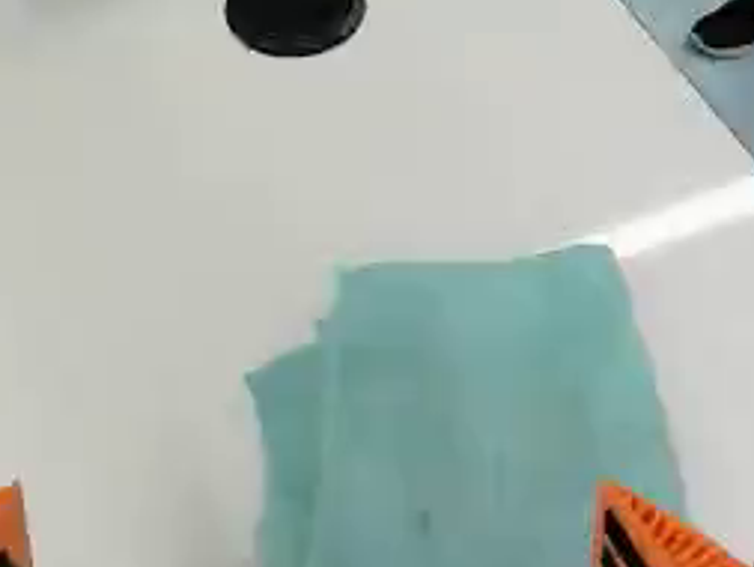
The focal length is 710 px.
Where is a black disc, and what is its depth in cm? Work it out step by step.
Location: (296, 4)
Endpoints: (227, 5), (362, 5)
Span in the image = 362 - 227 = 135 px
Real span: about 8.6 cm
Depth = focal length * real span / span in the image = 710 * 8.6 / 135 = 45.2 cm
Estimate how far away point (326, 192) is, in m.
0.40
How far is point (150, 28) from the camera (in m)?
0.46
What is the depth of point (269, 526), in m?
0.32
